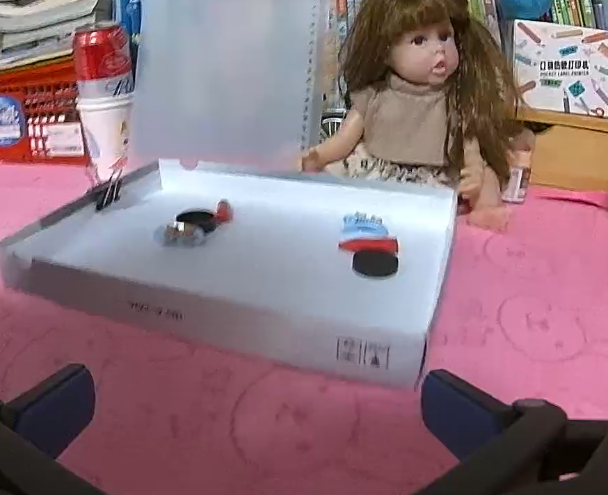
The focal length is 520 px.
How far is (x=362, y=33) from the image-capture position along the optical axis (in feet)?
1.47

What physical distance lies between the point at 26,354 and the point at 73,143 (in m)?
0.44

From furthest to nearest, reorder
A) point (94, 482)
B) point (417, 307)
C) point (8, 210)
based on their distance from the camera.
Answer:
point (8, 210), point (417, 307), point (94, 482)

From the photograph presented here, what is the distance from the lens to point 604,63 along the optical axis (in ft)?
1.54

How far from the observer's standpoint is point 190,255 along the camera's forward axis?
0.39 meters

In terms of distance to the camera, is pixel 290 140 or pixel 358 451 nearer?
pixel 358 451

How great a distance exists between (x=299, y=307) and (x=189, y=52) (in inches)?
14.13

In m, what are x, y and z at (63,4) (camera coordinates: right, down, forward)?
(-0.297, -0.307, 0.550)

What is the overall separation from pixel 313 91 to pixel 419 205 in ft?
0.55

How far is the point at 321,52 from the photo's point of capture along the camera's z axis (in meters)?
0.51

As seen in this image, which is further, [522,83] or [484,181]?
[522,83]

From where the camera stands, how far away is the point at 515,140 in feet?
1.55

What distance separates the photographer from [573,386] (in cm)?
25.4

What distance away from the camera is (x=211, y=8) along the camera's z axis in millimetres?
533

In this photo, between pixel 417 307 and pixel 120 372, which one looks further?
pixel 417 307

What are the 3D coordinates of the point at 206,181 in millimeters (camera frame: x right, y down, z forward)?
(-95, -65, 502)

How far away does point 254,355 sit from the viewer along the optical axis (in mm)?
277

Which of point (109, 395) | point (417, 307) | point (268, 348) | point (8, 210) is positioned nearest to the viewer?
point (109, 395)

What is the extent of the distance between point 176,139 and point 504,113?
13.67 inches

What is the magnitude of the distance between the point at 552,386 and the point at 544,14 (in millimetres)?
450

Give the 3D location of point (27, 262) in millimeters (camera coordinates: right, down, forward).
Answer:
(-186, 10, 315)

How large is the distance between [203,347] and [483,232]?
0.891 feet

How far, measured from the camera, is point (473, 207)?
17.63 inches
